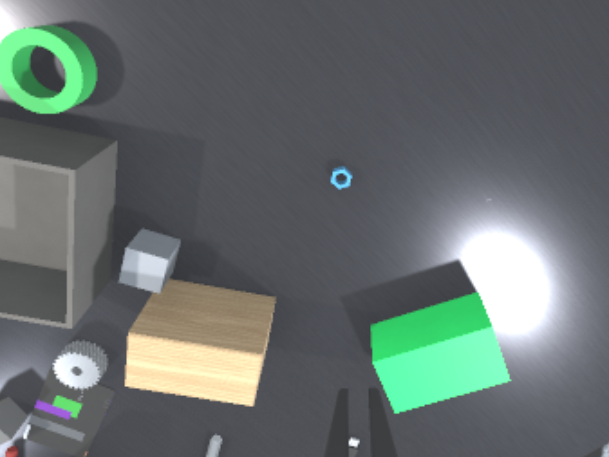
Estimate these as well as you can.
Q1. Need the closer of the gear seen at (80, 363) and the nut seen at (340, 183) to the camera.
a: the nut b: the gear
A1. a: the nut

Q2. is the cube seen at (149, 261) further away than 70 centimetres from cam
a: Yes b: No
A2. b: No

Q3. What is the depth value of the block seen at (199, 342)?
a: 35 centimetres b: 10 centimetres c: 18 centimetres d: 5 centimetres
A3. a: 35 centimetres

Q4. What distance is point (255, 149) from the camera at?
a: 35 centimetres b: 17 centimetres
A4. a: 35 centimetres

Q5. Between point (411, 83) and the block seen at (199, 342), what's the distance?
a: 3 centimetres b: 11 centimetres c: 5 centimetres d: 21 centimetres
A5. d: 21 centimetres

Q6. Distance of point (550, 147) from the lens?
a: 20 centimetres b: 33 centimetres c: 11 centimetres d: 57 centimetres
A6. b: 33 centimetres

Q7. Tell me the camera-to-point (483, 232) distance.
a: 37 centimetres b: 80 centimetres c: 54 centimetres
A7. a: 37 centimetres

